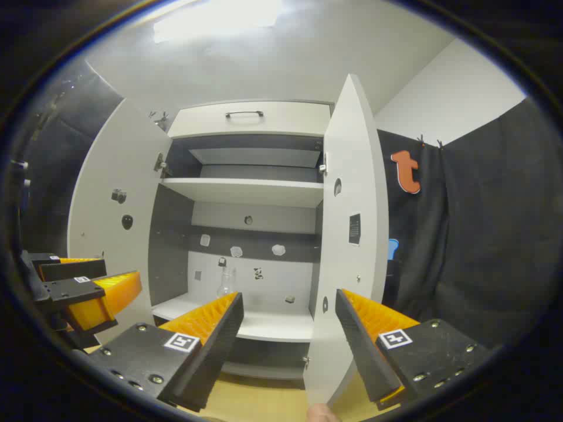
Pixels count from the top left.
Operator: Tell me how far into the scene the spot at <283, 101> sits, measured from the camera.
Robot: approximately 19.7 in
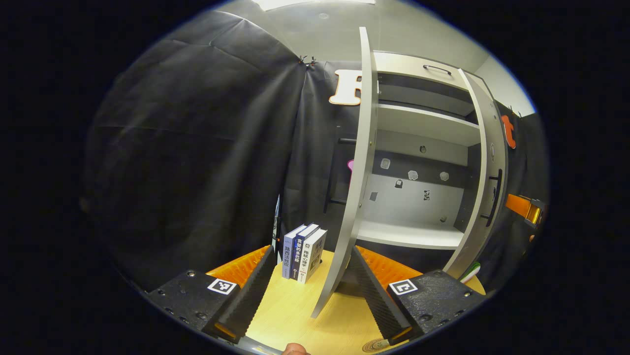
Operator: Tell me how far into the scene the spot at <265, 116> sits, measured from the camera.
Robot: approximately 23.9 in
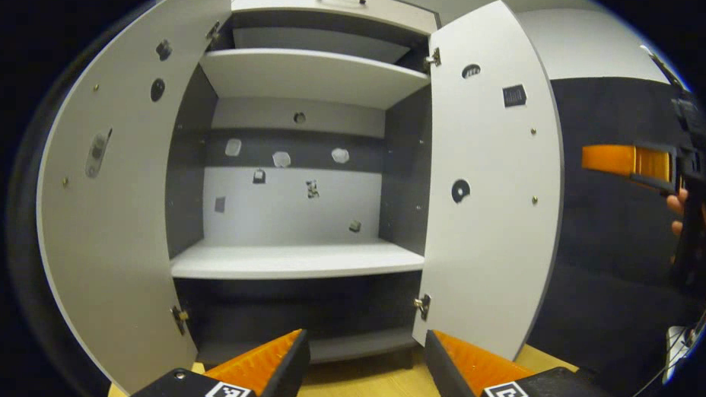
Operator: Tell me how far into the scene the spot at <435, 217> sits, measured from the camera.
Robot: approximately 15.9 in
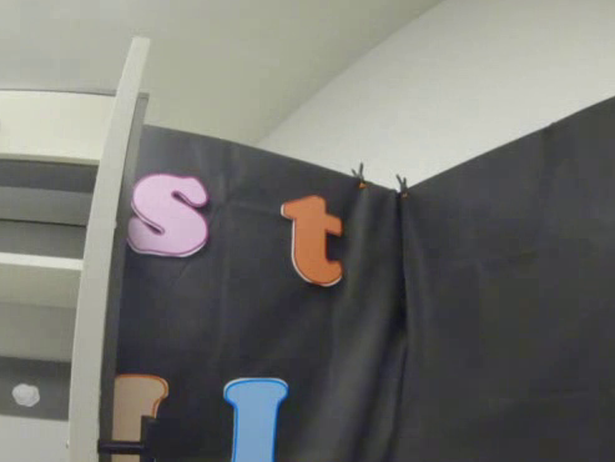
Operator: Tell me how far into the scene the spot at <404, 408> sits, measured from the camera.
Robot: approximately 34.6 in
